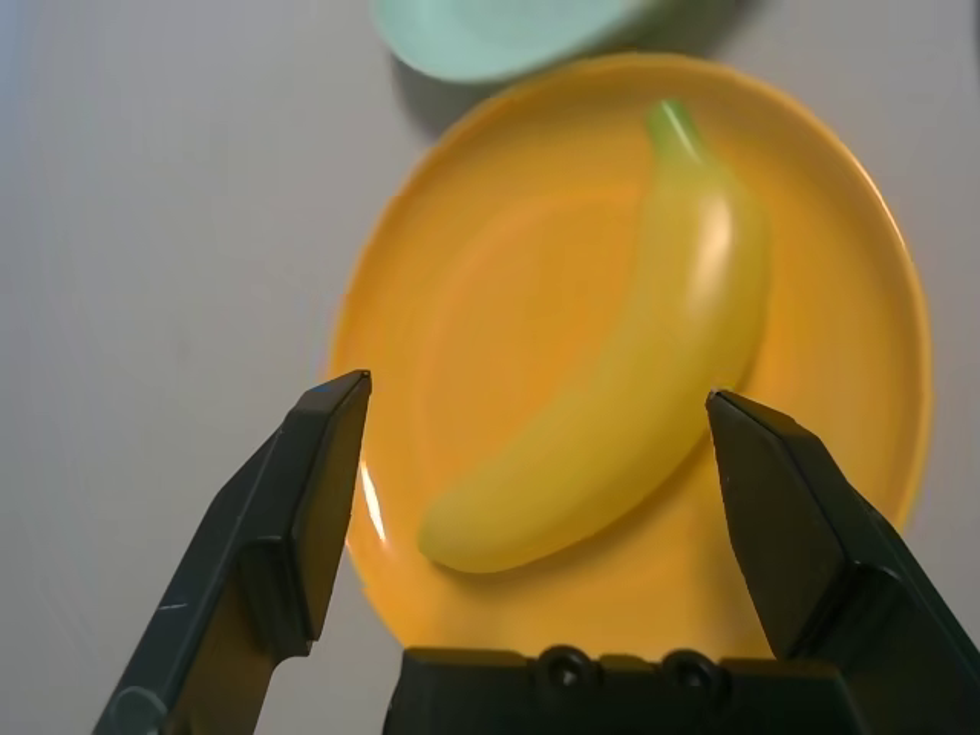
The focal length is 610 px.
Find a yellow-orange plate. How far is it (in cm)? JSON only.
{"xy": [458, 276], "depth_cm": 21.3}
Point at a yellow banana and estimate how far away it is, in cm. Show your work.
Pixel: (627, 383)
Opposite edges: (515, 567), (732, 178)
Apparent span = √((732 − 515)² + (567 − 178)²) = 445 px
Real span ≈ 12.4 cm
Distance from the camera = focal length × real span / apparent span = 610 × 12.4 / 445 = 17.0 cm
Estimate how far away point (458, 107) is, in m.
0.22
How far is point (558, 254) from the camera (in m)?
0.19
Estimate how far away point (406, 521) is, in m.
0.21
